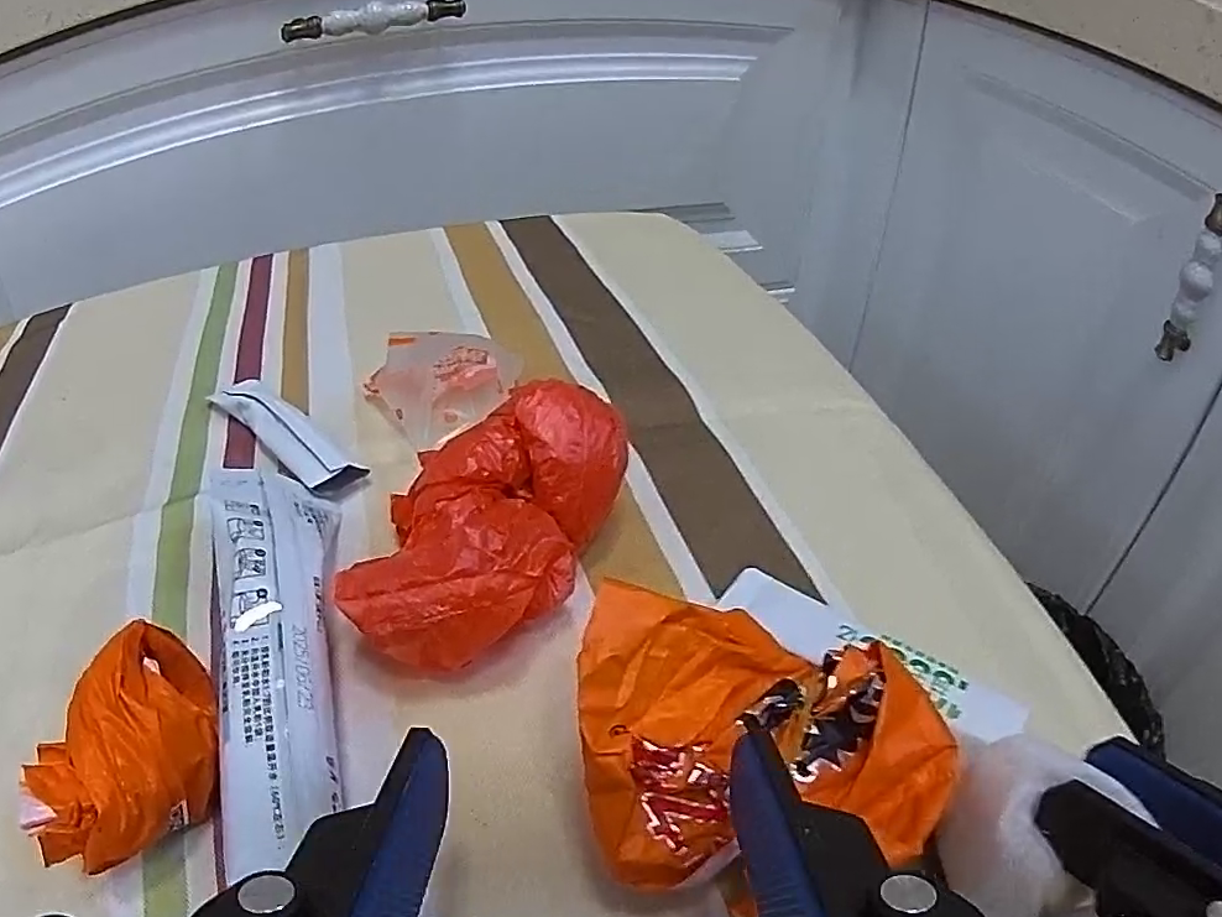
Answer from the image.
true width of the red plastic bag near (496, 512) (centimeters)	4.8
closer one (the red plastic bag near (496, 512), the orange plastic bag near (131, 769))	orange plastic bag
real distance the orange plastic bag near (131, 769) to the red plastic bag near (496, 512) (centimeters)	10.3
